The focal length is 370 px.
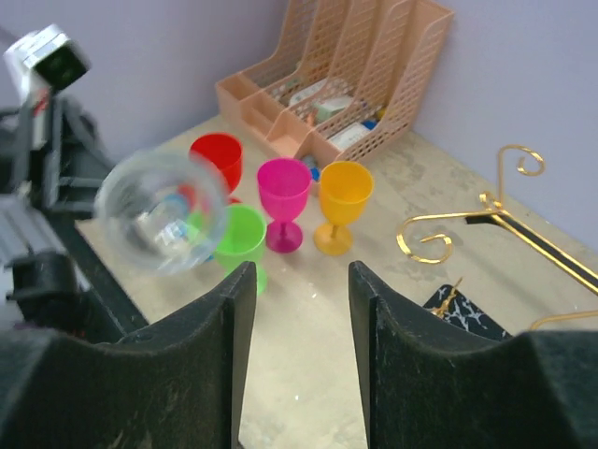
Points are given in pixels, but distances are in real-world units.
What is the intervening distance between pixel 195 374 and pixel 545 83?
2.476 ft

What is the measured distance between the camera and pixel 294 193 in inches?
24.15

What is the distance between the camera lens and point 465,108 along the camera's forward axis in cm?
75.3

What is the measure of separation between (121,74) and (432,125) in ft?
2.159

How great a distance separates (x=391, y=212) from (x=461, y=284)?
18.9 cm

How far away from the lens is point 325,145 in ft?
2.369

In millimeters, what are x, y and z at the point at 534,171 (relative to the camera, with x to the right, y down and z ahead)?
(438, -110, 693)

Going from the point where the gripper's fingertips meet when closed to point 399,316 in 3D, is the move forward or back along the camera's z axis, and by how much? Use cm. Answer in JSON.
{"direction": "back", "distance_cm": 6.1}

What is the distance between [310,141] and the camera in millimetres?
741

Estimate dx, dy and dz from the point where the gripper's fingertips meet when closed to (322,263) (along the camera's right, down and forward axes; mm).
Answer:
(33, 46, 519)

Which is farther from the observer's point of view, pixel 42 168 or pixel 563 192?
pixel 563 192

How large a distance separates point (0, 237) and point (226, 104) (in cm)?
50.0

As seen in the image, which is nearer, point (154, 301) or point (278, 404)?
point (278, 404)

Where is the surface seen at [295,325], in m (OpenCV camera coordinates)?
(-0.016, 0.157, 0.603)

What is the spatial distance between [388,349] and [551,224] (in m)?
0.827

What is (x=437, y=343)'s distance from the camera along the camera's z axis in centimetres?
6.8

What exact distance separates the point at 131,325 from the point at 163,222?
1.596 feet

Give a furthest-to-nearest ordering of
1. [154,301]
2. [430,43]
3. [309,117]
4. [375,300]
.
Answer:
1. [309,117]
2. [430,43]
3. [154,301]
4. [375,300]

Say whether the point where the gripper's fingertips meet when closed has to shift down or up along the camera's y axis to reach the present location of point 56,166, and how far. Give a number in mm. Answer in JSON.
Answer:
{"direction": "up", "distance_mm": 67}

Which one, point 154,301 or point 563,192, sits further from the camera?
point 563,192

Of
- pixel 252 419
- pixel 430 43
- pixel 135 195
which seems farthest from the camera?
pixel 430 43

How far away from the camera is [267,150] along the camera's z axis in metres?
0.791

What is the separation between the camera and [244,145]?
818 mm

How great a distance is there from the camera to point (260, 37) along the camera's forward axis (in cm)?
86.7

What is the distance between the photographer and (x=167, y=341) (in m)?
0.071

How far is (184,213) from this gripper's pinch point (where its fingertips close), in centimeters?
7.3

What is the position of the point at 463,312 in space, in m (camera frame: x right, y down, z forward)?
(0.265, 0.139, 0.610)
